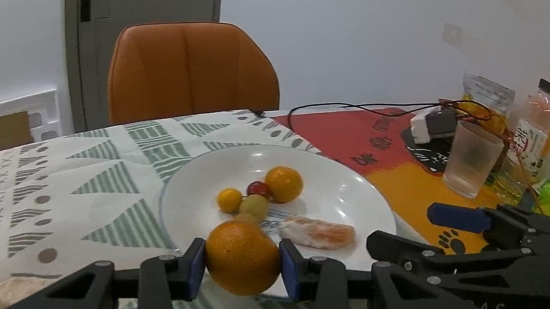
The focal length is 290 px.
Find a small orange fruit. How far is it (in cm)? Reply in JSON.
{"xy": [285, 183], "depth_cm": 28.4}
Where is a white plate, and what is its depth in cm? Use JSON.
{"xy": [335, 194], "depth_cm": 29.6}
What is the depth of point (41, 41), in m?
1.114
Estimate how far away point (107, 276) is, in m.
0.082
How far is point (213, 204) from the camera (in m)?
0.277
